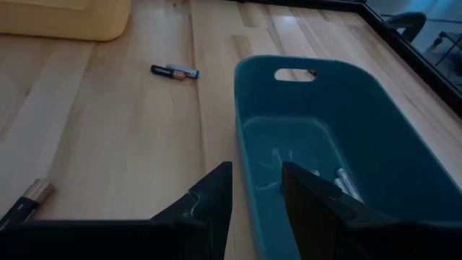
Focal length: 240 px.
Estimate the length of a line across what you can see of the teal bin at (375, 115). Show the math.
Physical size ≈ 14.5 cm
Edge pixels: (242, 165), (414, 129)
Size in the image = √((414 - 242)² + (165 - 129)²) = 176 px
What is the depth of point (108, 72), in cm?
29.3
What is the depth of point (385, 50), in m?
0.45
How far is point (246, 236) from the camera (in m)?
0.20
